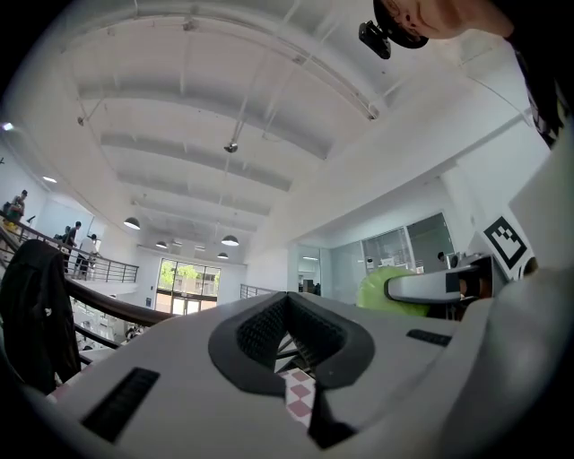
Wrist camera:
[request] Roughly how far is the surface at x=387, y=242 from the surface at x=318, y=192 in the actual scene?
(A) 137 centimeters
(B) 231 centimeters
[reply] B
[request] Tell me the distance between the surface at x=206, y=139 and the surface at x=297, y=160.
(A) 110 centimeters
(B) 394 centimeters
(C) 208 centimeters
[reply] C
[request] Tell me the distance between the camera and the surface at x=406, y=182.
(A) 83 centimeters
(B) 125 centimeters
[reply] B
